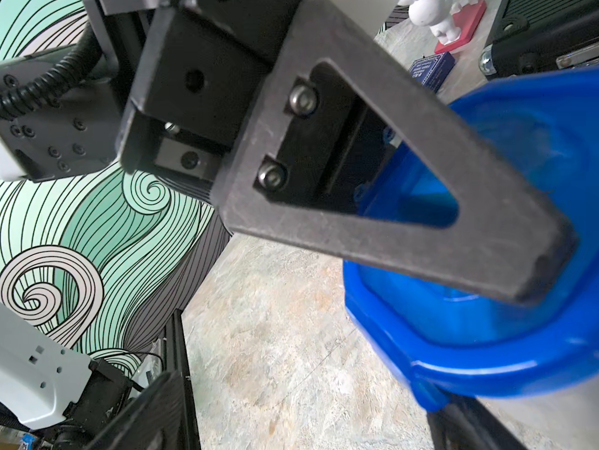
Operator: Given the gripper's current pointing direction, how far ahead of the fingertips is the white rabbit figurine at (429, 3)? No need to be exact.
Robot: The white rabbit figurine at (429, 3): 15 inches.
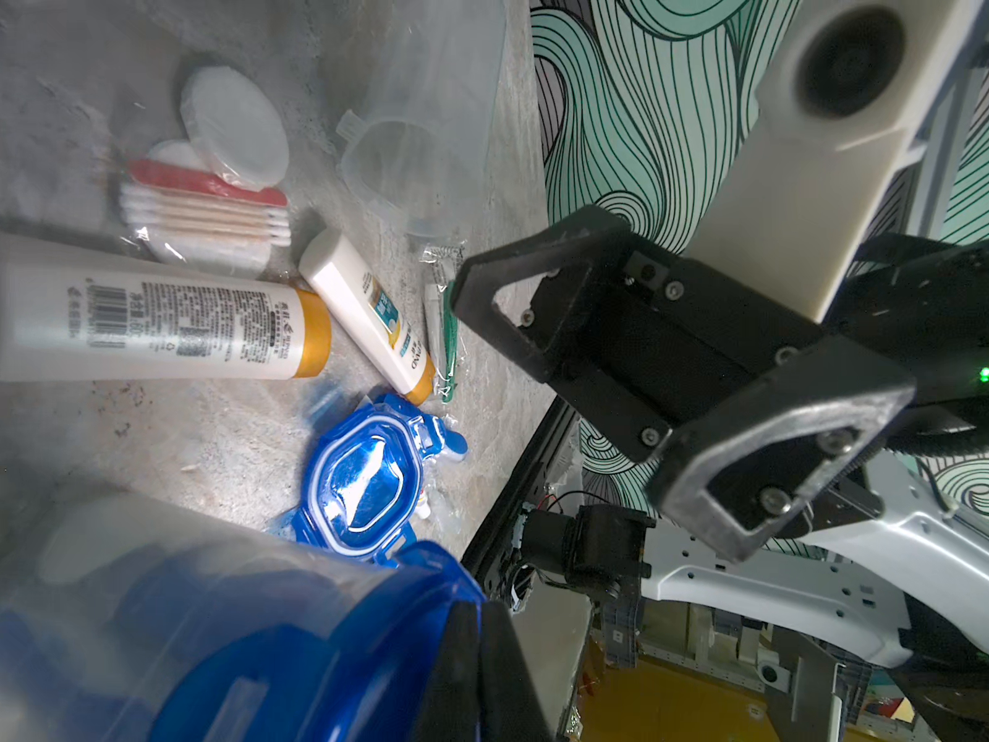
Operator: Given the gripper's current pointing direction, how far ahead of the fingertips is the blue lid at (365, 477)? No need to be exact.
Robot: The blue lid at (365, 477): 6 inches.
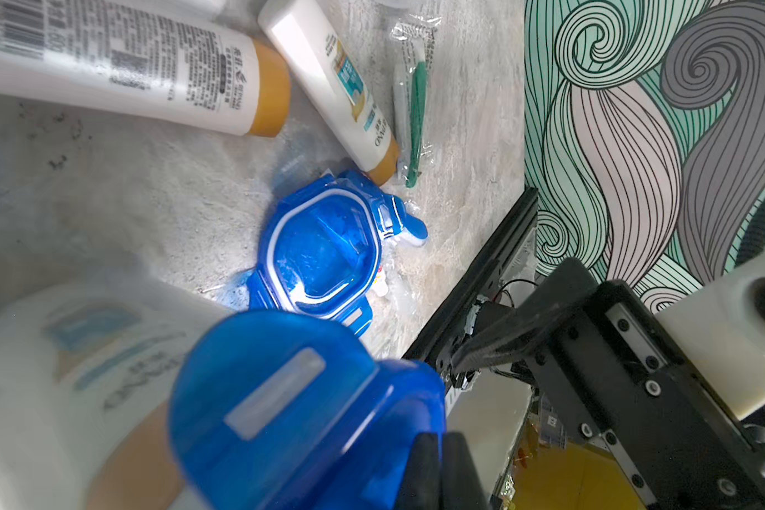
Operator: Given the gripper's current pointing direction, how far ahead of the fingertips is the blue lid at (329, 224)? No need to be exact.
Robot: The blue lid at (329, 224): 6 inches.
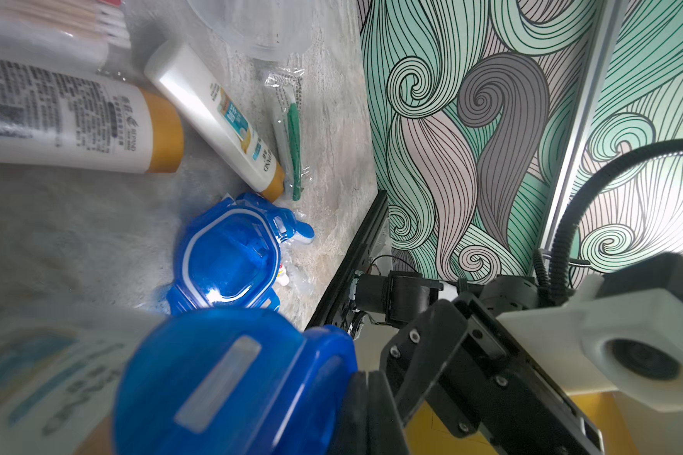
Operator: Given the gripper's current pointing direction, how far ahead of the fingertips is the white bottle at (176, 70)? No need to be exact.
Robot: The white bottle at (176, 70): 4 inches.
